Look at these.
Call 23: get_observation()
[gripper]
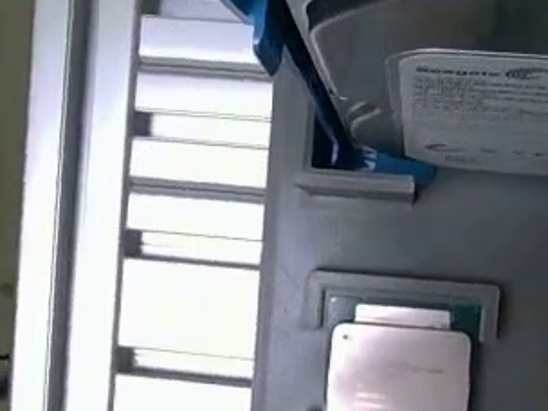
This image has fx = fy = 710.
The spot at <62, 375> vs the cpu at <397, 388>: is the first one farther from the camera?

yes

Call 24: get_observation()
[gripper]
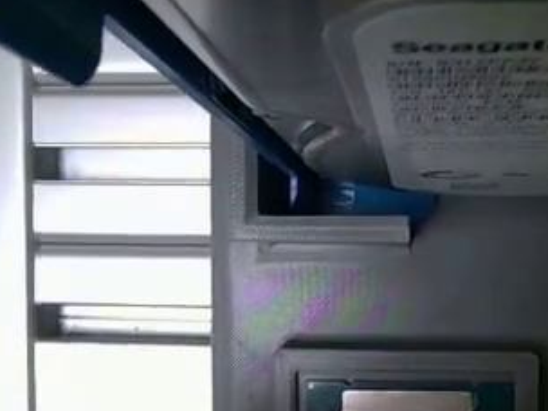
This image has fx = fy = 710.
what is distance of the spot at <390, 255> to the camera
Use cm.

16.3

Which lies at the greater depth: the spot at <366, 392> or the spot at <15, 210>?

spot at <15, 210>

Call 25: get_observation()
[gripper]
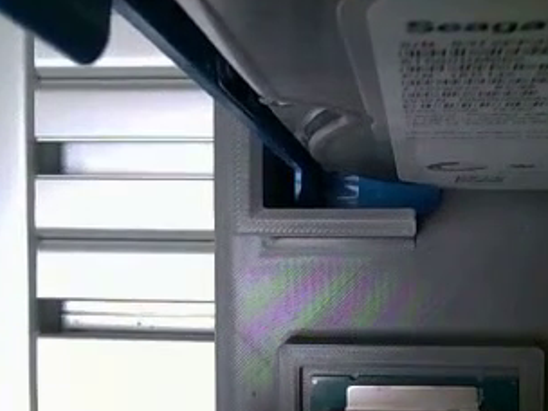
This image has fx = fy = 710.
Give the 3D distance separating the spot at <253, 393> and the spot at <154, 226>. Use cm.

4.8

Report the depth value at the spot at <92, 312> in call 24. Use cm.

18.5

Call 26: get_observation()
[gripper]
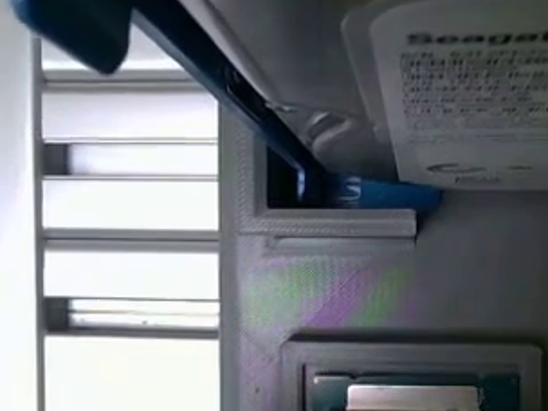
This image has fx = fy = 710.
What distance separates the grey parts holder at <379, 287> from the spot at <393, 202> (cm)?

2.6

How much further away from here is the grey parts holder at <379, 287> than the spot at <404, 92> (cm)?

9.7

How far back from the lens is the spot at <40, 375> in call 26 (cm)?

19.0

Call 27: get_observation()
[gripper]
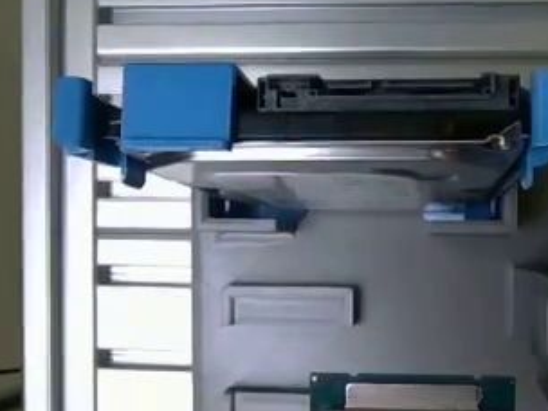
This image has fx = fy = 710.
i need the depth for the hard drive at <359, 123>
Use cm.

16.5

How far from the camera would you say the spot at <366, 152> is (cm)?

16.6

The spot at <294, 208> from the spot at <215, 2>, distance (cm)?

10.5

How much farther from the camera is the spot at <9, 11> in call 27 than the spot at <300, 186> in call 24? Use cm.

119.5

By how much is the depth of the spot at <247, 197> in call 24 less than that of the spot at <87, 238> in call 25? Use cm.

5.3

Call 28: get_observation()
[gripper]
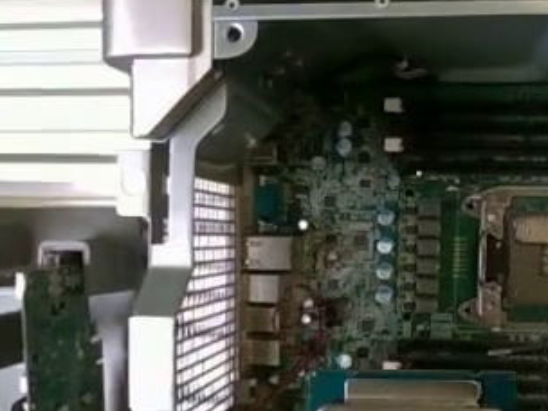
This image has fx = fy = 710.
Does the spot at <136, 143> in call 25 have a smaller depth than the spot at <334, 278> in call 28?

yes

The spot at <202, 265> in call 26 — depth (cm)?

18.0

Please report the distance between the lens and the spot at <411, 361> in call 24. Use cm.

15.1

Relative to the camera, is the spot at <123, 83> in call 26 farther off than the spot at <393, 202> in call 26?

yes

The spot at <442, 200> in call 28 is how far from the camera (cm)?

37.2

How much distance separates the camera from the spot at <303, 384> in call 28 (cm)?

38.5

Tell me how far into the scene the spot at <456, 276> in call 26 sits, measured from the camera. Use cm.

16.2

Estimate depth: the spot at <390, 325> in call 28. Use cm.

37.6

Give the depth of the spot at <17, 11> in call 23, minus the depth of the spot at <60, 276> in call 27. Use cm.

87.1

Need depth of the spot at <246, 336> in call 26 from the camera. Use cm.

17.1

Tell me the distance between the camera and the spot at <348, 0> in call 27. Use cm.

32.6

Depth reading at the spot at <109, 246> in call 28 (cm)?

41.3

